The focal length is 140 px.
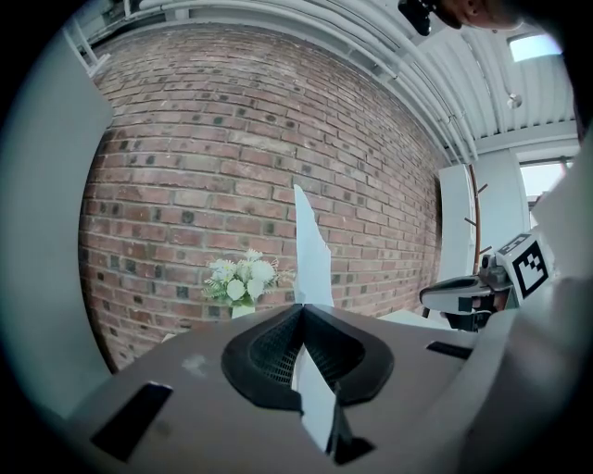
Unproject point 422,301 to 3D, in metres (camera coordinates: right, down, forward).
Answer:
(0.187, 0.099, 0.159)

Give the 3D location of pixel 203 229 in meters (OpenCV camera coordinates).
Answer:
(-0.285, -0.021, 0.371)

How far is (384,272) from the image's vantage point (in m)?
0.671

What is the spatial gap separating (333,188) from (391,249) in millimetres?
480

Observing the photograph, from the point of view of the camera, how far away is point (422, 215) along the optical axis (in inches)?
33.30

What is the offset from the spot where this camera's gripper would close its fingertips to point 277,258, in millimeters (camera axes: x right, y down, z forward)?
(-79, 22, 349)

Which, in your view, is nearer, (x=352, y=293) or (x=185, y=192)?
(x=185, y=192)

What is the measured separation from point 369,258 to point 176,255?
0.755 metres

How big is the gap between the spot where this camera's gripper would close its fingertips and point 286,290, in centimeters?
38.9

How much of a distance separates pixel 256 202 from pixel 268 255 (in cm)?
17.4

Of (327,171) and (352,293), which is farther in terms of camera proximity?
(352,293)

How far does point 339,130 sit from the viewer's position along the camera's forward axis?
546mm

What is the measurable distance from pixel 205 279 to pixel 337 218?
0.516m

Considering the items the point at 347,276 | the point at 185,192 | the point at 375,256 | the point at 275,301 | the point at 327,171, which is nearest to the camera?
the point at 185,192

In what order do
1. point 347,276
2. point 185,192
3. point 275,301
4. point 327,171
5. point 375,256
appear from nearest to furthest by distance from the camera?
point 185,192 → point 275,301 → point 327,171 → point 347,276 → point 375,256

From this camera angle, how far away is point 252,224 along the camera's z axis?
16.78 inches

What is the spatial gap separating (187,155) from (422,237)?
140.5 cm

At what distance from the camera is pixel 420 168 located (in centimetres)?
85.0

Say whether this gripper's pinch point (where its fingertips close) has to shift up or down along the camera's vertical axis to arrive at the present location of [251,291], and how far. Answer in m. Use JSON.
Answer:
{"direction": "down", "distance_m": 0.062}

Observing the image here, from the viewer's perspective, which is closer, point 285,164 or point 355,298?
point 285,164

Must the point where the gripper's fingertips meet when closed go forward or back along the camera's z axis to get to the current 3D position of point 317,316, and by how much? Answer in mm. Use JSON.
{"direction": "back", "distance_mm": 25}

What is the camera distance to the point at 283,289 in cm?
46.8

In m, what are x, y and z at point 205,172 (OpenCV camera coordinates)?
(-0.289, -0.196, 0.365)

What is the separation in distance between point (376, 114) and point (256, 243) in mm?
1049

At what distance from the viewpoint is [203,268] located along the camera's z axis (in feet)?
1.222

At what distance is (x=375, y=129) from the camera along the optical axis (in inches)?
25.38

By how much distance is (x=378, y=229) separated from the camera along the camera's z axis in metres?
0.639
